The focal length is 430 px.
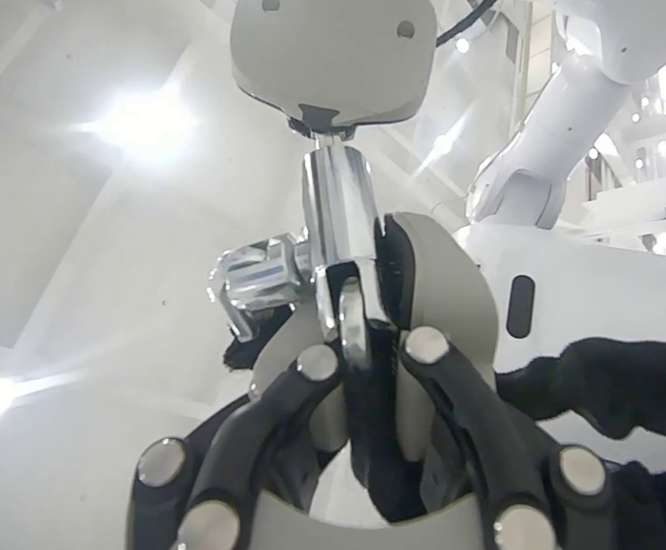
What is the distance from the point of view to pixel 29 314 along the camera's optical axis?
10.669ft

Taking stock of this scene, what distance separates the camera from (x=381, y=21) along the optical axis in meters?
0.117

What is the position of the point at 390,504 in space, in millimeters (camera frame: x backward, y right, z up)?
(-100, 14, -53)

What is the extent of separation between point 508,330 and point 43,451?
160.99 inches

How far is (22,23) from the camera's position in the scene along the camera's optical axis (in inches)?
119.09

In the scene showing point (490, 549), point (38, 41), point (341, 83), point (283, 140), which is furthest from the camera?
point (283, 140)

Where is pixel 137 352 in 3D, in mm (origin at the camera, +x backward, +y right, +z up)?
(-3737, -1644, -660)

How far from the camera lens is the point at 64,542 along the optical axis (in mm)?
3559

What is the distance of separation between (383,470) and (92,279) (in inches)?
154.28

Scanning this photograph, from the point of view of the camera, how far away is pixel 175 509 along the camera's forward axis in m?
0.069

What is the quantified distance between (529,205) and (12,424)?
159.15 inches

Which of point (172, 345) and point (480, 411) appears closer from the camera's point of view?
point (480, 411)

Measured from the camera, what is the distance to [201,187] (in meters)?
3.896

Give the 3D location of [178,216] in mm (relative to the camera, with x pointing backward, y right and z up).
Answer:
(-3822, -1342, 523)

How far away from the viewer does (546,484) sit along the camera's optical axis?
0.228 feet

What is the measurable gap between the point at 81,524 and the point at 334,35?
4594 millimetres

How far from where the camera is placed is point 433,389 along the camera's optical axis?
3.27 inches

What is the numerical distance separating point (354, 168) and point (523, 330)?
37.8cm

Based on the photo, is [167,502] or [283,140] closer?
[167,502]

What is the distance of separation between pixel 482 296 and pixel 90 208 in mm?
3908

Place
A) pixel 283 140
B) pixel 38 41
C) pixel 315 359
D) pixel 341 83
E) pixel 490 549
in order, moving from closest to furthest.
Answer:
pixel 490 549 < pixel 315 359 < pixel 341 83 < pixel 38 41 < pixel 283 140

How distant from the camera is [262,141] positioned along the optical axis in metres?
4.126

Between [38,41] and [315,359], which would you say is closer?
[315,359]
